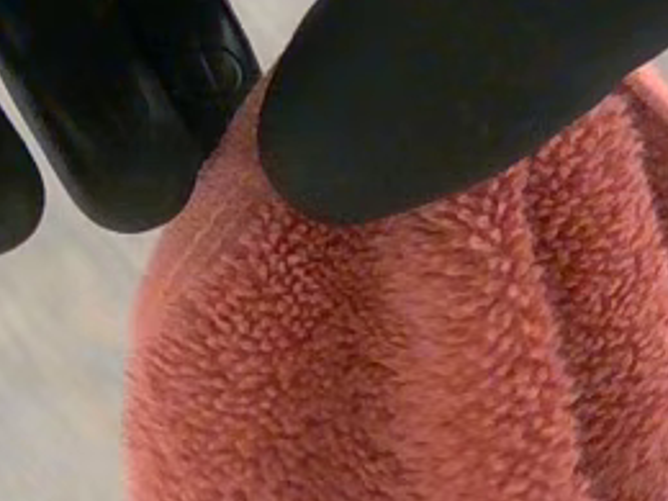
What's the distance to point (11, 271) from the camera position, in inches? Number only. 23.7
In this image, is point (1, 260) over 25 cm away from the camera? yes
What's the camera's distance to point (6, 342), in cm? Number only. 60.4
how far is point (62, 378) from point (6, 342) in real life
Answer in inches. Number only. 1.6
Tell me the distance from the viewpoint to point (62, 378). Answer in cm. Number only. 61.2
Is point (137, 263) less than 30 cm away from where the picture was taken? no
